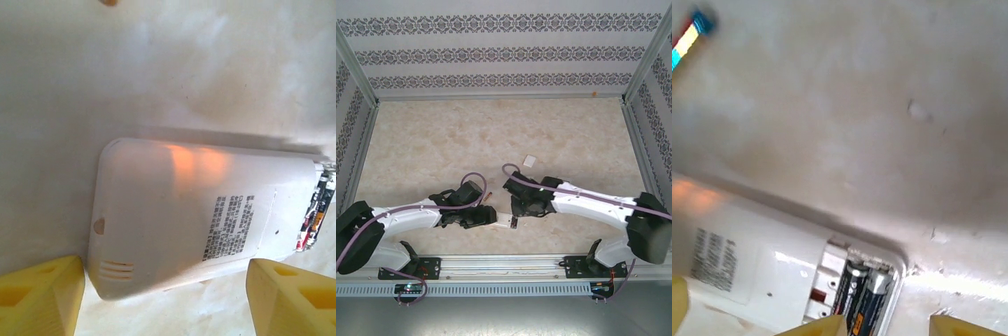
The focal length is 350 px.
How should I move, left or right, to get my gripper in line with the short rod @ column 679, row 41? Tell me briefly. -> Left, as far as I can tell.
How far ahead, along the approach direction, is the short rod @ column 679, row 41 from the gripper fingers, in meters? Tell me briefly. -> Roughly 0.096 m ahead of the tips.
Point the gripper at the short rod @ column 679, row 41: going by the camera picture, up or down? Tell me briefly. -> Needs to go up.
